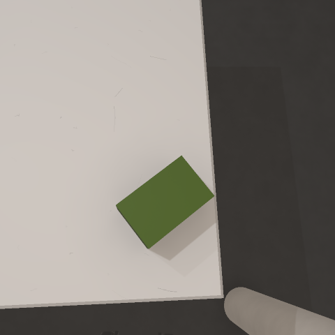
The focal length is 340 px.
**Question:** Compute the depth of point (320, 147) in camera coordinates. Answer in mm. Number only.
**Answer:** 978

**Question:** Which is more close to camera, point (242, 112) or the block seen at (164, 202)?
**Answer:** block seen at (164, 202)

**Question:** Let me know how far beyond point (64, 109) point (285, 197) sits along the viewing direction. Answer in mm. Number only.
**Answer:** 714

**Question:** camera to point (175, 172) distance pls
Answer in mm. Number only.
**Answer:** 193

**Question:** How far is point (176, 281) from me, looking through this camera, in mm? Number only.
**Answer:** 202

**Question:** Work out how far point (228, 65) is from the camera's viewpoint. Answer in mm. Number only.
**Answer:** 1010

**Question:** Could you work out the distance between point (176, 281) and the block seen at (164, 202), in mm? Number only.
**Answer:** 51

